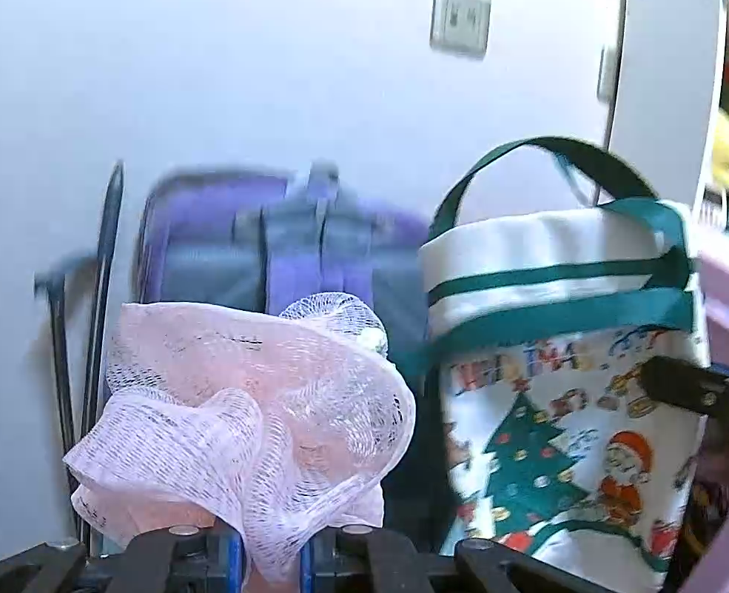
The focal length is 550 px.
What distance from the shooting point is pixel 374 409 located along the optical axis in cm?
13.5

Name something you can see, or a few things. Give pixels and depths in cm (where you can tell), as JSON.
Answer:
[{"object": "pink mesh pouf", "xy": [253, 426]}, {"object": "purple suitcase", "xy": [275, 249], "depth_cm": 49.6}]

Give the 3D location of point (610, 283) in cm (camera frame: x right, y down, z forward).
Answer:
(10.5, -0.8, 22.1)

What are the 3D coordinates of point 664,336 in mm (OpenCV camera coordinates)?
(136, 13, 224)

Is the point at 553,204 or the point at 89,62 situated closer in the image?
the point at 89,62

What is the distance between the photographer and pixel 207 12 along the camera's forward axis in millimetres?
596

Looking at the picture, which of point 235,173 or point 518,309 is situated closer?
point 518,309

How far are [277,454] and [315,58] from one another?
0.63 meters

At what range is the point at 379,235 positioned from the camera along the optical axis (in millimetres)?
541

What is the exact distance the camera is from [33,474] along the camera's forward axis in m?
0.71

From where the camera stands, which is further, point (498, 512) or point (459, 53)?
point (459, 53)

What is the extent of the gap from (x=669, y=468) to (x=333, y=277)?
1.184ft

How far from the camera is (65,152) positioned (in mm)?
593

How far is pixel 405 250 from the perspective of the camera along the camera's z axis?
564mm

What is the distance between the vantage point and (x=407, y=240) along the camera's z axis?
56.1cm

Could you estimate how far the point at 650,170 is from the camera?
74.2 cm

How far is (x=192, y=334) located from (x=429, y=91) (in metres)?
0.67

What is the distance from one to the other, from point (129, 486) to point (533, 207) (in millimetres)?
808
